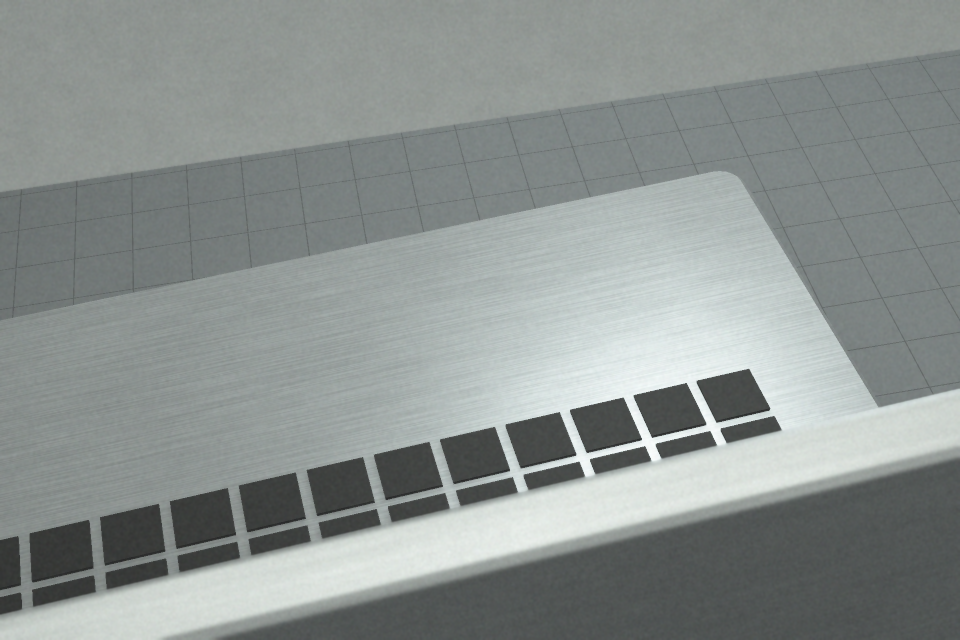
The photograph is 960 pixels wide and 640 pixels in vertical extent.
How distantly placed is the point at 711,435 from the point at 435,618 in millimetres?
260

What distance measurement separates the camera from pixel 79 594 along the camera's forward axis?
390mm

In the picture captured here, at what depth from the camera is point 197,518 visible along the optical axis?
15.98 inches

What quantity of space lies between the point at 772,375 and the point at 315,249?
0.159m

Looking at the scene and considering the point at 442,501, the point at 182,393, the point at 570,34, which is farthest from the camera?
the point at 570,34

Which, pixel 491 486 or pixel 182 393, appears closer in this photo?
pixel 491 486

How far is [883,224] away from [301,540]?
0.223m

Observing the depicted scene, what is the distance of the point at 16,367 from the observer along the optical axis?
1.482 ft

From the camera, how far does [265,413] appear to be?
17.06 inches

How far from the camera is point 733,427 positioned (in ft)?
1.374

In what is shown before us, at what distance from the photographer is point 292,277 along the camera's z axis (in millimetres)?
474

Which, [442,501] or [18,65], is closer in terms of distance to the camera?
[442,501]

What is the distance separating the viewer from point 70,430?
43.2cm

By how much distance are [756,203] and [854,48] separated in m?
1.354

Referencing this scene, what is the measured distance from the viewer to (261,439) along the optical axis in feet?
1.398

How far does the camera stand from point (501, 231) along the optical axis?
48.4cm

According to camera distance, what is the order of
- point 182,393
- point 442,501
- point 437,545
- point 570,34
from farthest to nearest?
point 570,34 > point 182,393 > point 442,501 > point 437,545

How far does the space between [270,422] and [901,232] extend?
0.215m

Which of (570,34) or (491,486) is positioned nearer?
(491,486)

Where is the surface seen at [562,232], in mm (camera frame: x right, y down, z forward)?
(26, -28, 482)

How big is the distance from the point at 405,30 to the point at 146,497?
4.871 ft

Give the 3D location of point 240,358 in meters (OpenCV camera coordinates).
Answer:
(-0.072, 0.012, 0.449)

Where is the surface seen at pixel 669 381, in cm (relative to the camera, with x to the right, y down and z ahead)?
(5.5, 1.8, 43.4)
